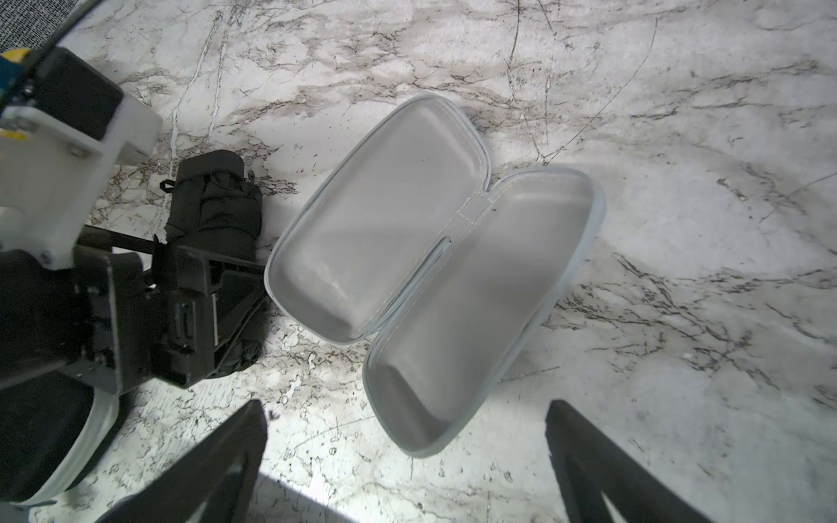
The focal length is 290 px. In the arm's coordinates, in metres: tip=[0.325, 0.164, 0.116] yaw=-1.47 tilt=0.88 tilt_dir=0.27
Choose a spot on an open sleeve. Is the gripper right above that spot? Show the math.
Open sleeve: pixel (430, 253)
Spot straight below the gripper: (441, 402)
Offset right in the picture ≈ -0.004 m
Offset up in the picture ≈ 0.093 m
Picture right, in the arm's axes = (cos(yaw), sin(yaw)) = (cos(-1.47), sin(-1.47)) = (0.101, -0.995)
Picture up, in the arm's axes = (-sin(yaw), cos(yaw)) = (0.995, 0.101)
Move = offset right · picture right + offset up · picture up = -0.004 · (0.101, -0.995) + 0.093 · (0.995, 0.101) = (0.092, 0.013) m
Target = tip + move = (0.325, 0.164) + (0.092, 0.013) = (0.417, 0.177) m
Length of the move = √(0.092² + 0.013²) = 0.093 m
Lined up (within 0.02 m)? 0.093 ≥ 0.02, so no
